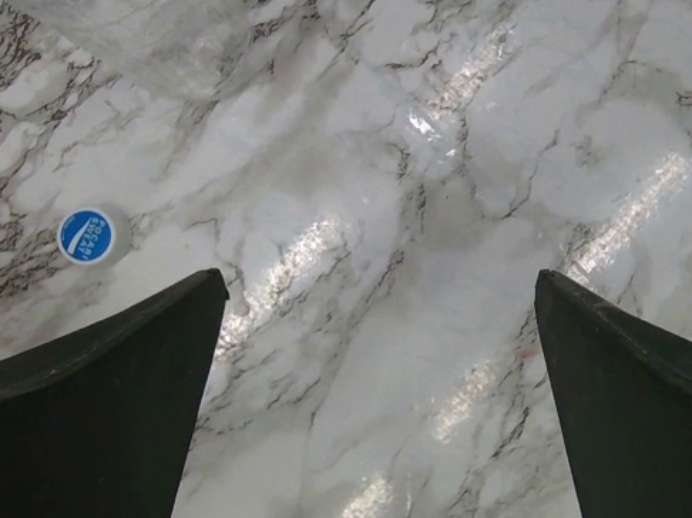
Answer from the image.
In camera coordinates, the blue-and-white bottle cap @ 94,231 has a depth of ten inches.
